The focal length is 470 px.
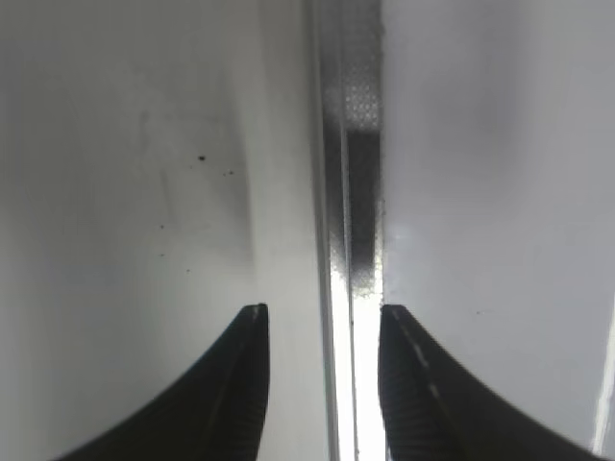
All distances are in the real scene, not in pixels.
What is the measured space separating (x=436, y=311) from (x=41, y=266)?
0.132 m

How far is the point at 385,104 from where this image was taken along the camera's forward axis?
5.49 inches

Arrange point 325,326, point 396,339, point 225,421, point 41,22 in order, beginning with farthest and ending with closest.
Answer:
point 325,326, point 41,22, point 396,339, point 225,421

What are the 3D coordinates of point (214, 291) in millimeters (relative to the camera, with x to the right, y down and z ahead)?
(-31, 26, 161)

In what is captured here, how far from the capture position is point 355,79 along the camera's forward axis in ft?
0.449

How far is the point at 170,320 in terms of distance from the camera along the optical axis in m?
0.163

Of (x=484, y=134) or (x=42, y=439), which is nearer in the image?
(x=484, y=134)

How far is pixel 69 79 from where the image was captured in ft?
0.452

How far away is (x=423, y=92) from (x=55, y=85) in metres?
0.107

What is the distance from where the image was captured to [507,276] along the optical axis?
0.520ft

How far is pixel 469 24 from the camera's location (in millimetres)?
134

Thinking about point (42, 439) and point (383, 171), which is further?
point (42, 439)

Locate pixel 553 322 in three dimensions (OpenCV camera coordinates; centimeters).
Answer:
(8.5, 3.7, 16.5)

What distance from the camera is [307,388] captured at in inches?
6.85

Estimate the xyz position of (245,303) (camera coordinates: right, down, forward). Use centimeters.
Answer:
(-2.1, 3.0, 16.2)

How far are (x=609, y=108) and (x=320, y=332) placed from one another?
11.5 cm

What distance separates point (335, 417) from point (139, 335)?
77 millimetres

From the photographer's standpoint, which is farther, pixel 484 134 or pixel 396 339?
pixel 484 134

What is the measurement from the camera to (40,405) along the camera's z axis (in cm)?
17.2

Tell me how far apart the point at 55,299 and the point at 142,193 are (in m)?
0.049

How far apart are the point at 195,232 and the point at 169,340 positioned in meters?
0.042

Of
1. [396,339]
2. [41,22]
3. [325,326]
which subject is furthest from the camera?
[325,326]

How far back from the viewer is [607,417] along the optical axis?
17.9cm
